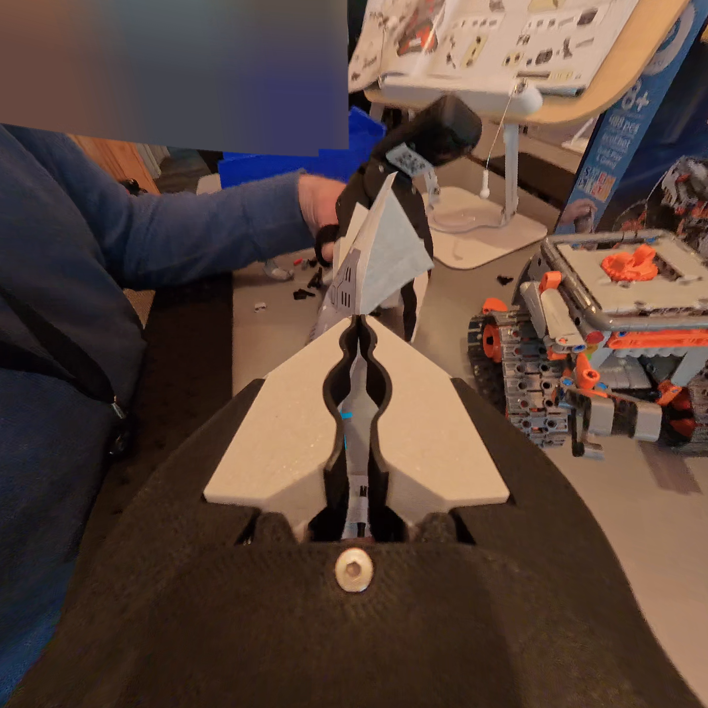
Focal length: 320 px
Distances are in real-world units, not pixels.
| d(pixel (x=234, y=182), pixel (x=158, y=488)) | 0.57m |
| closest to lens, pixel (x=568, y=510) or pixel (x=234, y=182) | Pixel (x=568, y=510) |
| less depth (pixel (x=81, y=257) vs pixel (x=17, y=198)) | Pixel (x=17, y=198) |
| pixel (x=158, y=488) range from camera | 0.07m |
